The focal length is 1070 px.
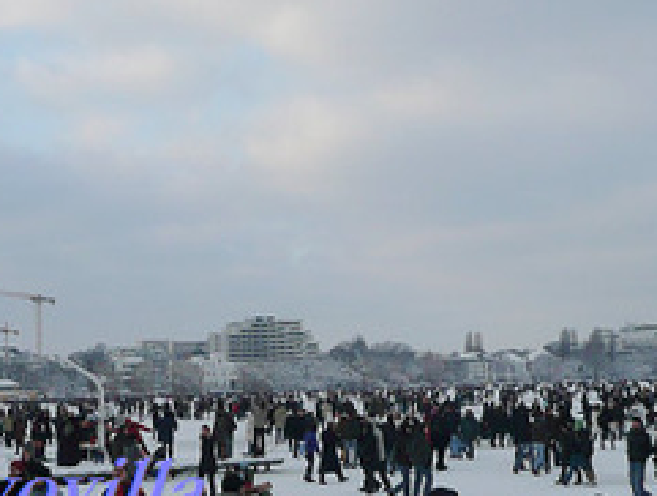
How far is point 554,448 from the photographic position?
2539 cm

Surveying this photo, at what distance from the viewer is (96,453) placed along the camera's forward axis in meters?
33.1

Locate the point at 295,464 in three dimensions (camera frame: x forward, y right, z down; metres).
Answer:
(30.77, -0.93, 6.25)

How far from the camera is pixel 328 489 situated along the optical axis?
77.7ft

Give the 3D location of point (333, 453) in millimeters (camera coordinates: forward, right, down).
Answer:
(24902, 133, 4802)

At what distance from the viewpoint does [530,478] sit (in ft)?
79.0

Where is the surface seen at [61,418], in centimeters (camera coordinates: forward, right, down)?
(3001, -746, 478)

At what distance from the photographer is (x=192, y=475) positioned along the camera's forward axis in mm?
27554

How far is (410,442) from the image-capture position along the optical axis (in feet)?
67.1

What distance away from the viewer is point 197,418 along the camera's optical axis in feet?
199

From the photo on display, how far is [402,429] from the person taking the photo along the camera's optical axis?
2126 cm

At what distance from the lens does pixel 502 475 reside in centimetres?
2500
